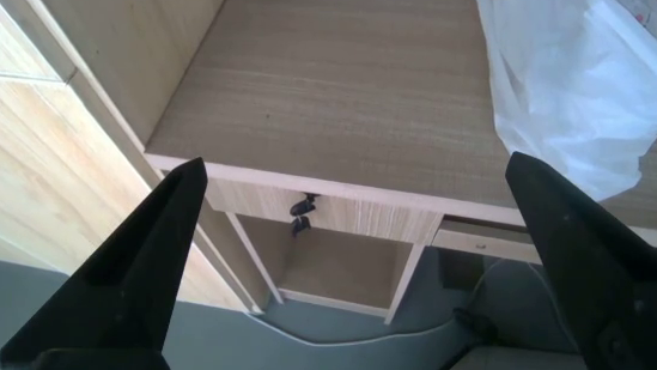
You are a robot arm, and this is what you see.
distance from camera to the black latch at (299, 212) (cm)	42
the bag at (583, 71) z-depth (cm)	29
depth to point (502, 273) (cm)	104
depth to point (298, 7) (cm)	49
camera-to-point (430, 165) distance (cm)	38
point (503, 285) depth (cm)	103
